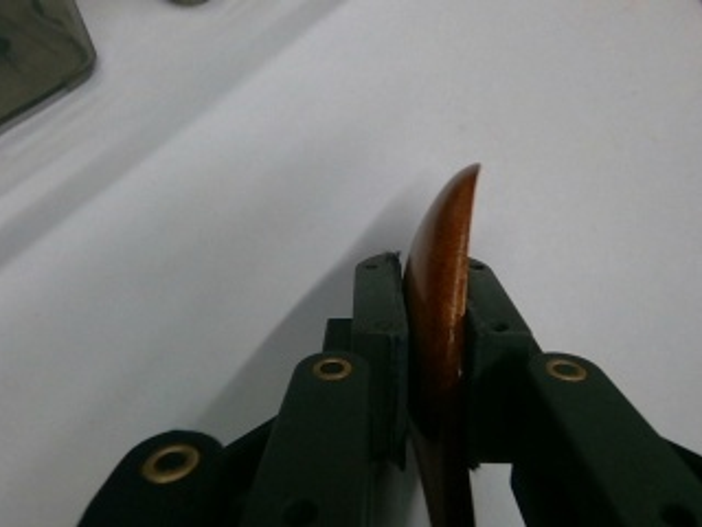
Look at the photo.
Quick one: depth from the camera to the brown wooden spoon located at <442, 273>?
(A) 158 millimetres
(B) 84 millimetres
(B)
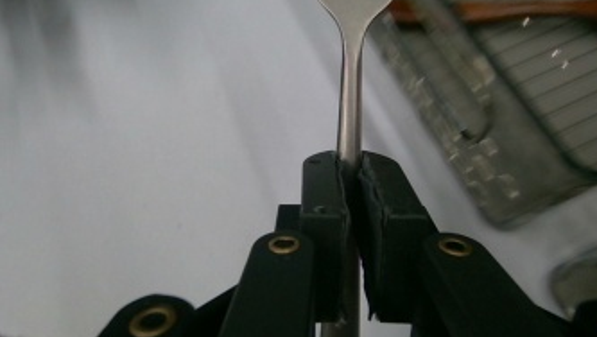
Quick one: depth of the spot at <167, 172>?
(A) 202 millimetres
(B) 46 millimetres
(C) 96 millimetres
(A)
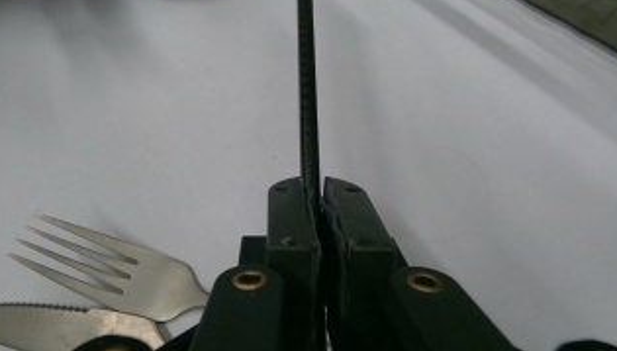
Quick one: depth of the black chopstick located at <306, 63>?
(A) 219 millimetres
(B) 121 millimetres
(B)
